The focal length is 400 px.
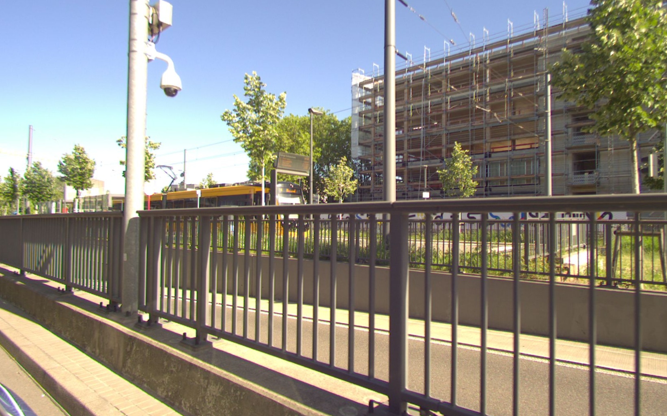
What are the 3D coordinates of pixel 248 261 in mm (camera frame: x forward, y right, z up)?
(11795, -2482, -1521)

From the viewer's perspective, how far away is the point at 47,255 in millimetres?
5712

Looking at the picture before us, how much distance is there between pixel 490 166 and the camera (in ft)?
145

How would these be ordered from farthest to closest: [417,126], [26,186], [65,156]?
[417,126] → [26,186] → [65,156]

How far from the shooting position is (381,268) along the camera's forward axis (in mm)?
8691

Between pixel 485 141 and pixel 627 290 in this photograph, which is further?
pixel 485 141

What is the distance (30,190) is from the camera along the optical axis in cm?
3374

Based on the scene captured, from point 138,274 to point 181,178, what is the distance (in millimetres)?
34436

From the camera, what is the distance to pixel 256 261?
11477mm

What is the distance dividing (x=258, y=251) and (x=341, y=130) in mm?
61443

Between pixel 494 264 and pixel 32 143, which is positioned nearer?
pixel 494 264

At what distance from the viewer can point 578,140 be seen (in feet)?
122

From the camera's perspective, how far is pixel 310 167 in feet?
45.6

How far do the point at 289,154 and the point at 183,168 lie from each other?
36.9m

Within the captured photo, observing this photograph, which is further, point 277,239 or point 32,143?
point 32,143

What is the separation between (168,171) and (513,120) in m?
33.9

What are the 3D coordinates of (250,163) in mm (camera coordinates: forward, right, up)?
(78053, -15966, 8244)

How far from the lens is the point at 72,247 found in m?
4.99

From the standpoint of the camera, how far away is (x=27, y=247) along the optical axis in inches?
250

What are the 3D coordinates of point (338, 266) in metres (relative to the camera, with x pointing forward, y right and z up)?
(9.43, 0.12, -1.33)

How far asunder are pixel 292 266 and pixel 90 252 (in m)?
6.29

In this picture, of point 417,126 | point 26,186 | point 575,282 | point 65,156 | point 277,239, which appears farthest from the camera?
point 417,126

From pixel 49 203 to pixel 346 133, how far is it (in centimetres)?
4633
